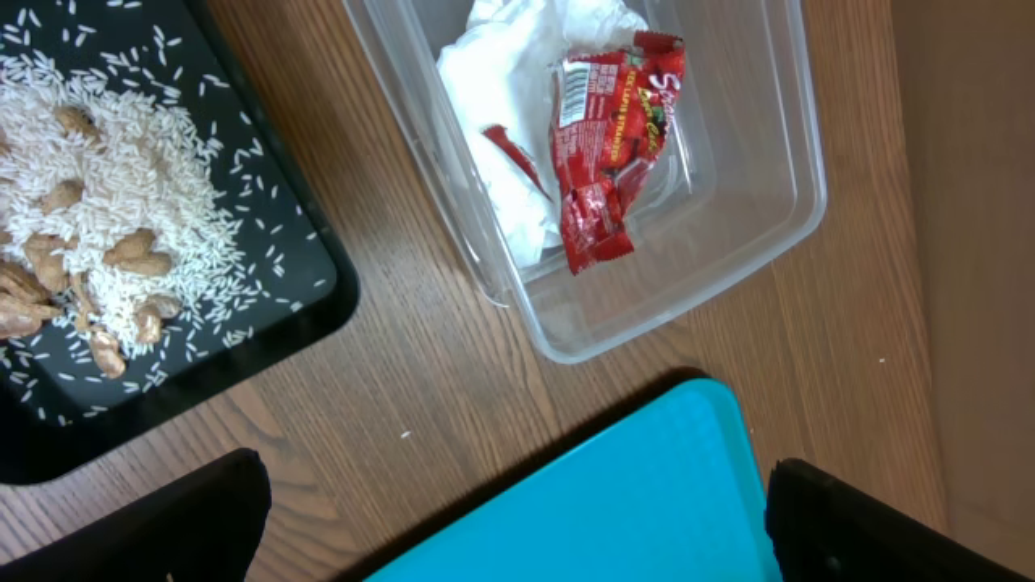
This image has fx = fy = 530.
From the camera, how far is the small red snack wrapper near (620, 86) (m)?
0.267 m

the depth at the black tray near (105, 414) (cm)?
27.5 cm

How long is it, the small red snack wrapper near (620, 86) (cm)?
12.2 cm

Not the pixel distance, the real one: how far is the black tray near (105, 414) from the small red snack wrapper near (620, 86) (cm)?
31.9 cm

